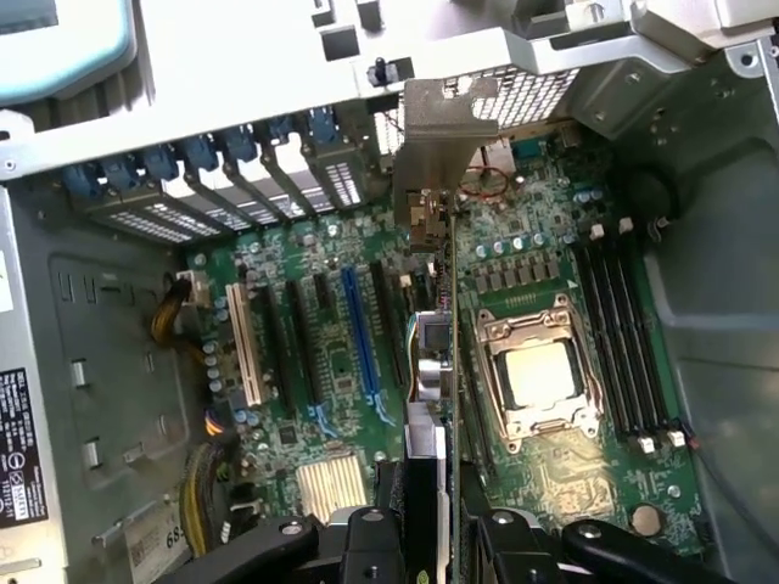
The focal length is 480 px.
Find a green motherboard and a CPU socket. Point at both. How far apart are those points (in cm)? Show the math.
Green motherboard: at (304, 273), depth ≈ 35.0 cm
CPU socket: at (533, 361), depth ≈ 33.1 cm
Offset across the image ≈ 17.3 cm
Depth offset = 35.0 − 33.1 = 1.9 cm
Total distance = √(offset across the image² + depth offset²) = √(17.3² + 1.9²) = 17.4 cm
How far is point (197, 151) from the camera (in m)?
0.228
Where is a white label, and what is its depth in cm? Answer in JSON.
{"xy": [155, 538], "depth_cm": 26.0}
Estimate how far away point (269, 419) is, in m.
0.343
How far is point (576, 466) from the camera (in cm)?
33.2
